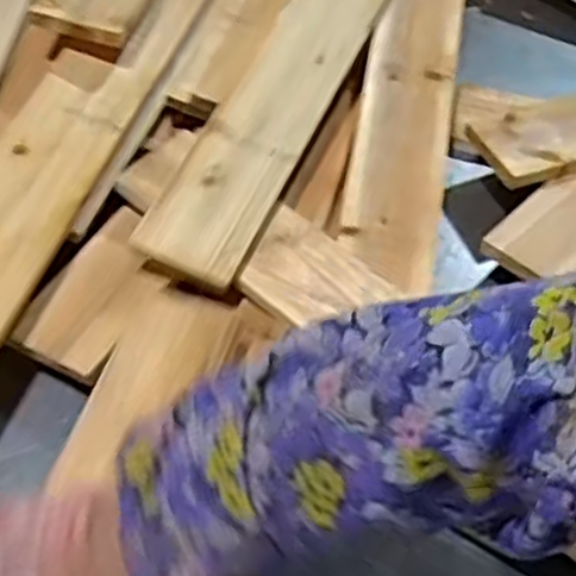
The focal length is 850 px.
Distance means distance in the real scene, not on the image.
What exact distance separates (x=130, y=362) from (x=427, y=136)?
1.095 ft

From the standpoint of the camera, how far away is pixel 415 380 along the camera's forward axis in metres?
0.330

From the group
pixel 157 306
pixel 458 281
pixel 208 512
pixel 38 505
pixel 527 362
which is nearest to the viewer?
pixel 527 362

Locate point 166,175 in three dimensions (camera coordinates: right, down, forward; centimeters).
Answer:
(-9.4, -8.7, 66.2)

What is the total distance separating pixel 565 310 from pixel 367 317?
4.94 inches

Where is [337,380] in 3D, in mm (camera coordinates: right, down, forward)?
(21, 40, 366)

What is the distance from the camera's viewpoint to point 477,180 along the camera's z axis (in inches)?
29.95

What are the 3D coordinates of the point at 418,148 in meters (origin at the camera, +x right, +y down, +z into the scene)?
(0.113, -0.121, 0.735)

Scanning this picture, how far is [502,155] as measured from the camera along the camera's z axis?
702 millimetres

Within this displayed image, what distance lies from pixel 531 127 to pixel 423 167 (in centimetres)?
9.6

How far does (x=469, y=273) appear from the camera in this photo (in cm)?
68.8

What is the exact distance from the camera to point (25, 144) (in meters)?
0.658

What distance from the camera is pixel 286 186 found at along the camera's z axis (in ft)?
2.215

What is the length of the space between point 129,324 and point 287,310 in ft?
0.369

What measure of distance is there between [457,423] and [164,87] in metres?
0.503

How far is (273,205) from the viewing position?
0.661 m

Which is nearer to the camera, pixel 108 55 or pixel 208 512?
pixel 208 512

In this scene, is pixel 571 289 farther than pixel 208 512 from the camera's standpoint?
No

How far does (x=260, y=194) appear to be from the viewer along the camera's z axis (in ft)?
2.120

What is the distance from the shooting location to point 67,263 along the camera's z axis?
66.2cm

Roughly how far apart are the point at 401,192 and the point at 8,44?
0.336 meters

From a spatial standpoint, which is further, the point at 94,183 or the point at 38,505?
the point at 94,183

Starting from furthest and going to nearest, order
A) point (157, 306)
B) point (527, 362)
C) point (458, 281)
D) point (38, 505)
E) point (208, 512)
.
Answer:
point (458, 281), point (157, 306), point (38, 505), point (208, 512), point (527, 362)
